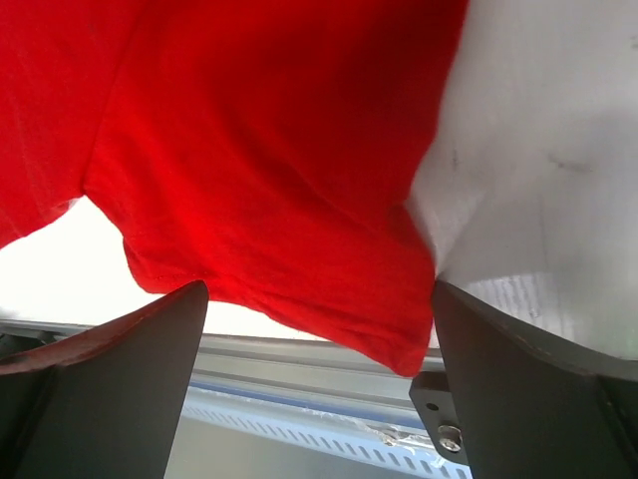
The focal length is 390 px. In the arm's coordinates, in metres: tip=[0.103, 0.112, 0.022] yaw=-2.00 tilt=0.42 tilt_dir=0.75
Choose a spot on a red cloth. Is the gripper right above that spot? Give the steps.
Red cloth: at (249, 137)
Spot straight below the gripper: (329, 268)
Gap right in the picture ≈ -0.030 m
Gap up in the picture ≈ 0.052 m
Picture right, in the arm's axes = (cos(yaw), sin(yaw)) = (cos(-2.00), sin(-2.00)) = (-0.416, -0.909)
Picture up, in the arm's axes = (-sin(yaw), cos(yaw)) = (0.909, -0.416)
Move = gap right · picture right + gap up · picture up = -0.030 · (-0.416, -0.909) + 0.052 · (0.909, -0.416) = (0.060, 0.006) m
Target = tip + move = (0.103, 0.112) + (0.060, 0.006) = (0.163, 0.118) m
Distance to move = √(0.060² + 0.006²) = 0.060 m
Lined up (within 0.02 m)? 0.060 ≥ 0.02, so no
